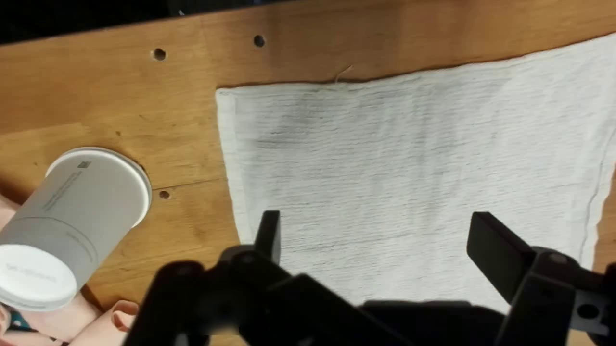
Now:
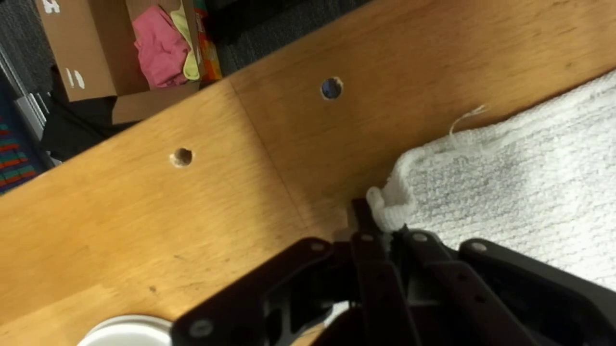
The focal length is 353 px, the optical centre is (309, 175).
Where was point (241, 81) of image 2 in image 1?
[207, 20]
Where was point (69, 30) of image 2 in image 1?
out of view
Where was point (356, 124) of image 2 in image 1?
[268, 65]
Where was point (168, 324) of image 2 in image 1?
[125, 157]
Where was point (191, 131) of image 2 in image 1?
[168, 40]
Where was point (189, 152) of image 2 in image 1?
[164, 52]
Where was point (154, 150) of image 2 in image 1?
[140, 45]
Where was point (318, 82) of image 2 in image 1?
[252, 35]
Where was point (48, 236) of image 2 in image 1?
[47, 81]
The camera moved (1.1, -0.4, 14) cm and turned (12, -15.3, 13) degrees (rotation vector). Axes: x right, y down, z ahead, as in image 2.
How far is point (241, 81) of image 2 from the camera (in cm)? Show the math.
Same point in image 1: (207, 20)
Lens distortion: small
Corrected for the turn = (207, 20) rotated by (-12, 15.3, -13) degrees = (286, 120)
Disparity in x = 286 - 241 = 45 px
Pixels from centre = 286 - 309 = -23 px
Depth = (focal length · move right - pixels from centre · move ahead) / disparity = (353 · 1.1 - (-23) · 14) / 45 = (388.3 - (-322)) / 45 = 710.3 / 45 = 15.8 cm
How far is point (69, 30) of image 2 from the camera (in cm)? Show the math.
Same point in image 1: out of view, so can't triangulate
Depth by eye ≈ 78.7 cm
